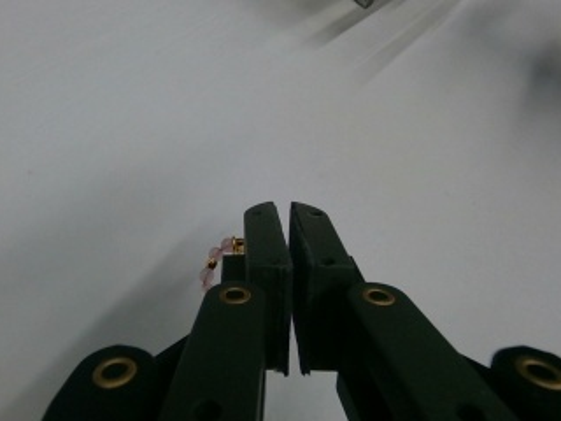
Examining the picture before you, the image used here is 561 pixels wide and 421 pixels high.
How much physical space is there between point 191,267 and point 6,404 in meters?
0.070

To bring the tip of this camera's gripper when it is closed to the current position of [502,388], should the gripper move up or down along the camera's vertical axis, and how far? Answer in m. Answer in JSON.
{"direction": "down", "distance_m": 0.017}

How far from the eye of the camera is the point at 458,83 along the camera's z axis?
10.67 inches

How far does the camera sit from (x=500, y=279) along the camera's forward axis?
186mm

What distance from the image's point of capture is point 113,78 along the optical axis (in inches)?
7.14

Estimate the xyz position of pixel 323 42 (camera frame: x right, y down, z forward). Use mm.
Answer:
(27, -109, 250)

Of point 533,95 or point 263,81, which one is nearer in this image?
point 263,81

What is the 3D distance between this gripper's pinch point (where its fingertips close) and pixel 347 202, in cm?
7.7

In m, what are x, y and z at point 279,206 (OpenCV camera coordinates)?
(-0.001, -0.002, 0.171)

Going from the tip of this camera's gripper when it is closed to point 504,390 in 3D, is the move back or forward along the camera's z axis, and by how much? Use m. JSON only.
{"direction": "back", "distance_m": 0.060}

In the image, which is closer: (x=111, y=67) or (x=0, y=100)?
(x=0, y=100)

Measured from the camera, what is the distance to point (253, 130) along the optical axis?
19.0 cm

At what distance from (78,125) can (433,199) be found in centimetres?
17.6

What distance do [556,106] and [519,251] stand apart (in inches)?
6.13

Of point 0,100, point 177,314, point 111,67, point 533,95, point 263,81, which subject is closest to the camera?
point 177,314

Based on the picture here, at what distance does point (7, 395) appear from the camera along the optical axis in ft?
0.344

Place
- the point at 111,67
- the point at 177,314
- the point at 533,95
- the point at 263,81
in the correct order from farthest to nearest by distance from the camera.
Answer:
the point at 533,95
the point at 263,81
the point at 111,67
the point at 177,314

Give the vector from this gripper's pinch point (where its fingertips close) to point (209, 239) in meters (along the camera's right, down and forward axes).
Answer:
(-0.029, 0.004, 0.037)

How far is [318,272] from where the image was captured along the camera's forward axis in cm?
7.1

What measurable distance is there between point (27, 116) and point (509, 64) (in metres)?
0.332

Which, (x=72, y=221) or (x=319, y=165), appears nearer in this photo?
(x=72, y=221)

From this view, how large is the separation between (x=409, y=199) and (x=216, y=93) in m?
0.112

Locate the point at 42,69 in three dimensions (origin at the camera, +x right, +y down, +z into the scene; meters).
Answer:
(-0.113, -0.067, 0.171)

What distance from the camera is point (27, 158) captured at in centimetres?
14.5

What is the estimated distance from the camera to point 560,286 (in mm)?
196

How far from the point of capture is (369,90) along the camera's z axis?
0.777 feet

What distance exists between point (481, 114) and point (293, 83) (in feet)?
0.424
